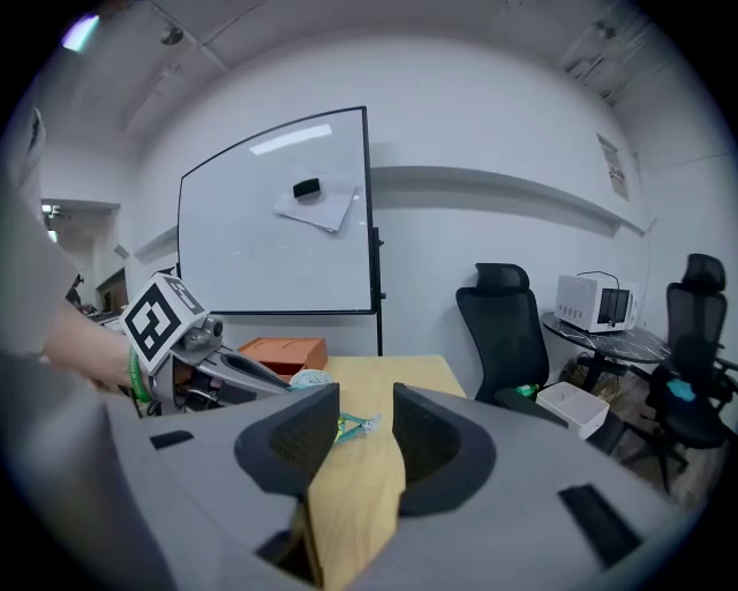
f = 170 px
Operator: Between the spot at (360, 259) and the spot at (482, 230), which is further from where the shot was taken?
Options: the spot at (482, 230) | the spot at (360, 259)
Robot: the spot at (482, 230)
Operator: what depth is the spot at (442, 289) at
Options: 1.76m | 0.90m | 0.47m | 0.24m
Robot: 0.90m
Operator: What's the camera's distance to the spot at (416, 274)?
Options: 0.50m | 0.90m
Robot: 0.90m
